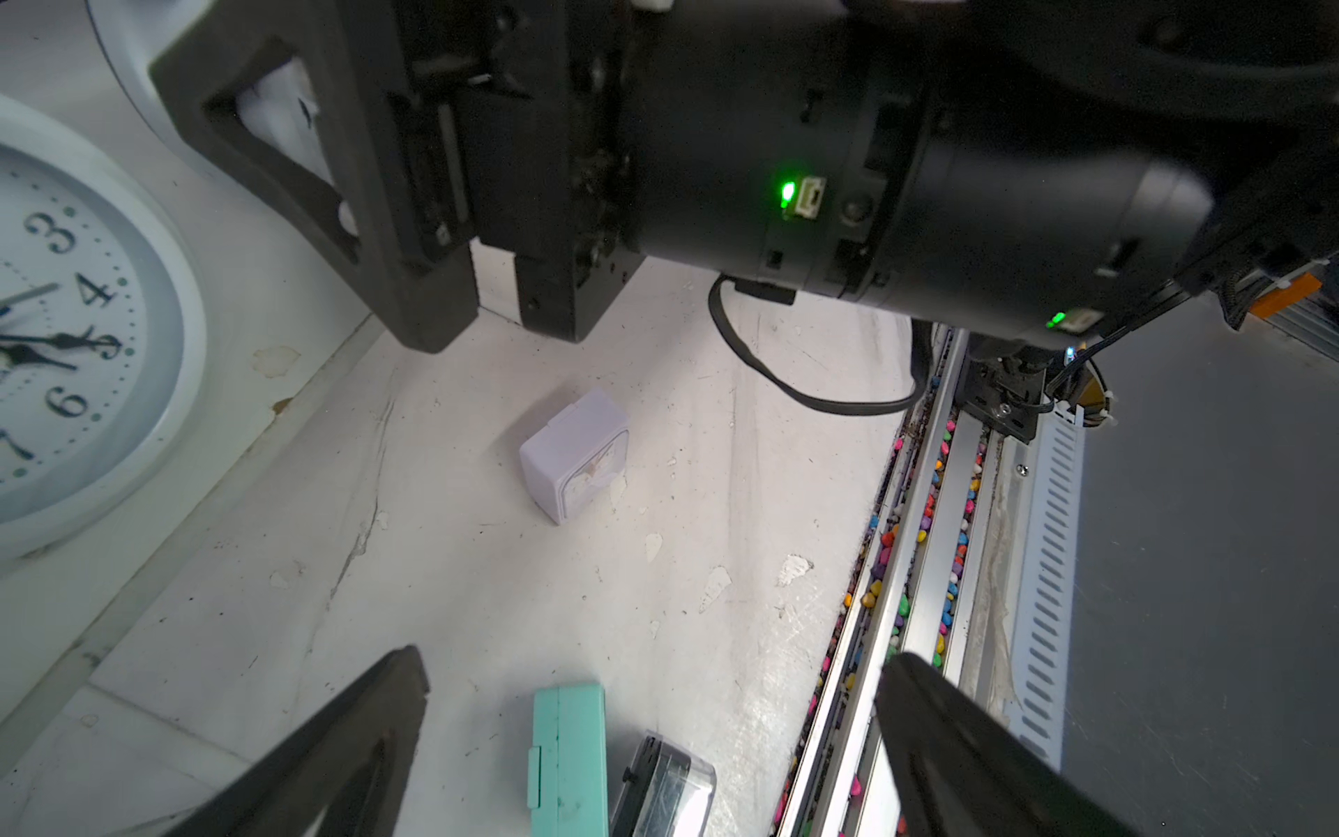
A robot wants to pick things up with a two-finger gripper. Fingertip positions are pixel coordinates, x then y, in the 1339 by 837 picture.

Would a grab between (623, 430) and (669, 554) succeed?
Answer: No

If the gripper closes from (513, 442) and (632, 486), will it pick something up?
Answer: Yes

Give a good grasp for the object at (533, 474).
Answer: [[545, 418], [615, 493]]

